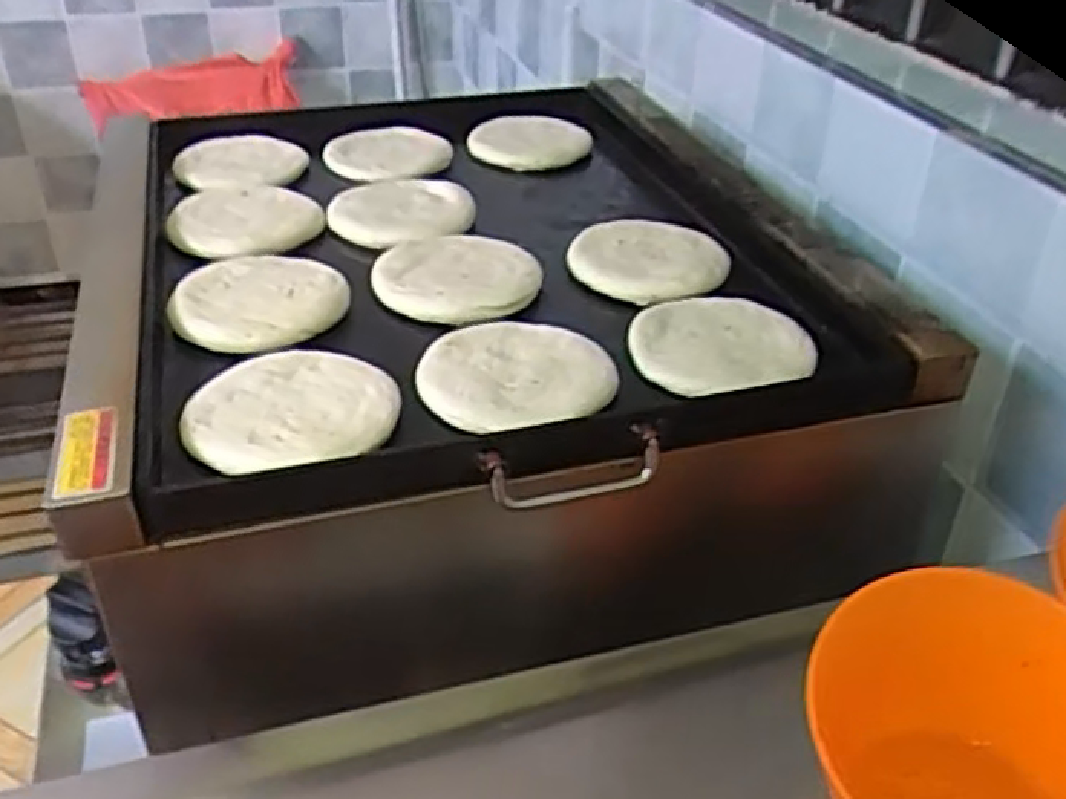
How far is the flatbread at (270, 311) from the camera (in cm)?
74.9
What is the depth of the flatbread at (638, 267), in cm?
83.5
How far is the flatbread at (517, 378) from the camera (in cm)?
67.2
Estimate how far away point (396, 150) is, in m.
1.035
